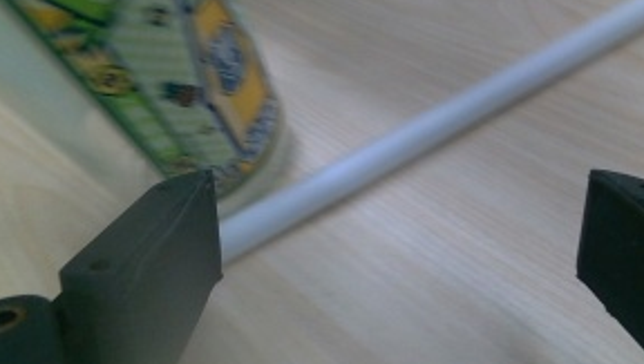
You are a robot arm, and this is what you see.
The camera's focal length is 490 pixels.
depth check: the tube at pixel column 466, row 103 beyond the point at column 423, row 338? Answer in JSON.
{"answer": true}
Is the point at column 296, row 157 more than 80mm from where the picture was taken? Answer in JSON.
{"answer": true}
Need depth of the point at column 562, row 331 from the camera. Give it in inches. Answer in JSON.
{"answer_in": 5.2}
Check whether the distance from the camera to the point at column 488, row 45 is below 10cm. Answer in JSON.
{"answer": false}
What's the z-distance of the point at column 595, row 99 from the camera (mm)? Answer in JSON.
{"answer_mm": 167}
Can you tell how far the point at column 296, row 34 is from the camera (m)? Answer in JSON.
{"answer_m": 0.211}
